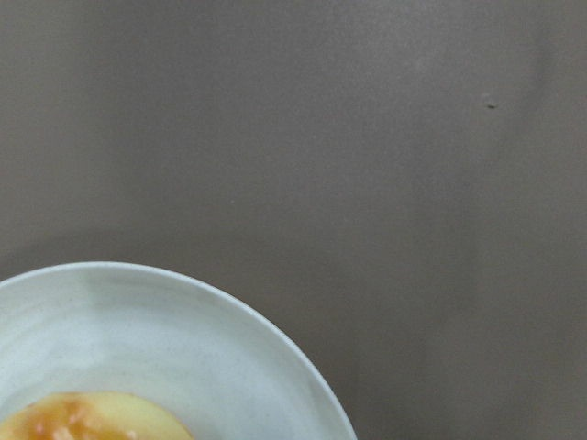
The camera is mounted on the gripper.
Q1. What's the distance from my viewpoint to pixel (x=412, y=232), in inches?
A1. Roughly 7.6 in from the viewpoint.

Q2. Pixel (x=93, y=357) and pixel (x=412, y=232): distance, in inches?
A2. About 6.1 in.

Q3. What's the depth of pixel (x=135, y=238) in this frame, in inches?
A3. Its depth is about 7.9 in.

